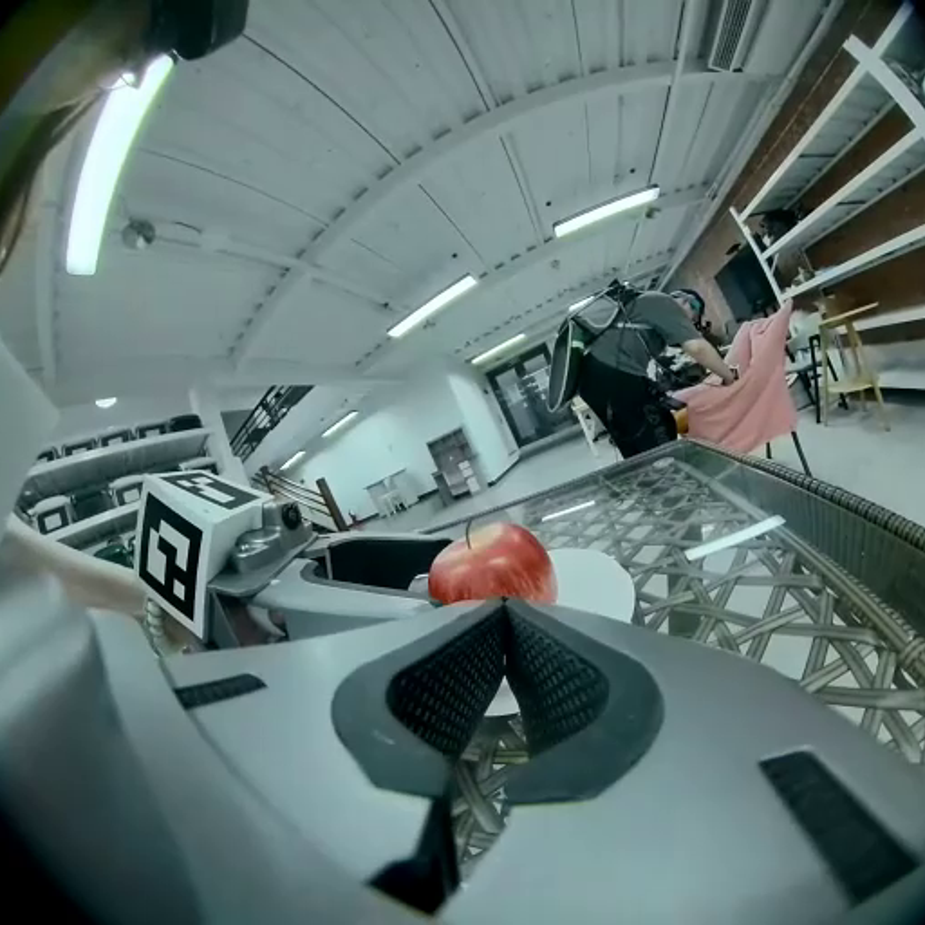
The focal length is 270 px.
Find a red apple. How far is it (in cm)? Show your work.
Position in the image: (497, 560)
Edges: (434, 562), (550, 562)
Size in the image = 550 − 434 = 116 px
Actual size ≈ 6.6 cm
Distance = focal length × actual size / size in the image = 270 × 6.6 / 116 = 15.4 cm
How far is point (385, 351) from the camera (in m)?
3.995
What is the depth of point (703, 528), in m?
0.197
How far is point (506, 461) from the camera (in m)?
5.594
